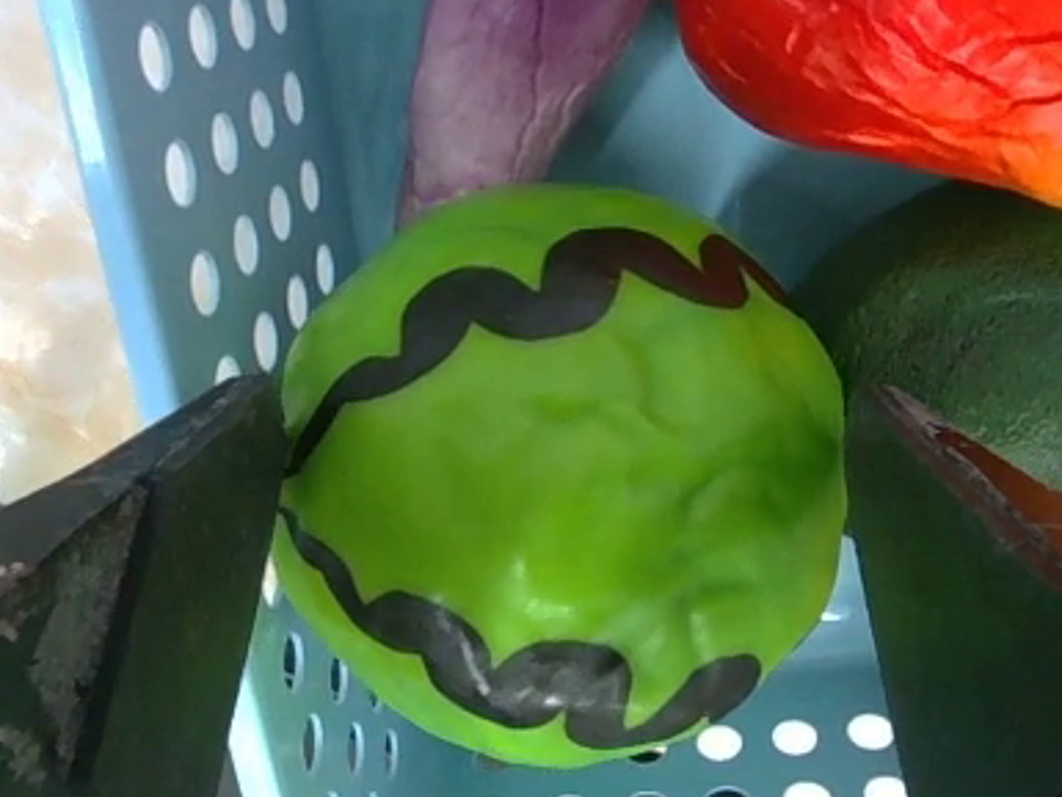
Estimate the glossy round green fruit's real width, not how big it looks in the image. Roughly is fine.
Answer:
roughly 7 cm
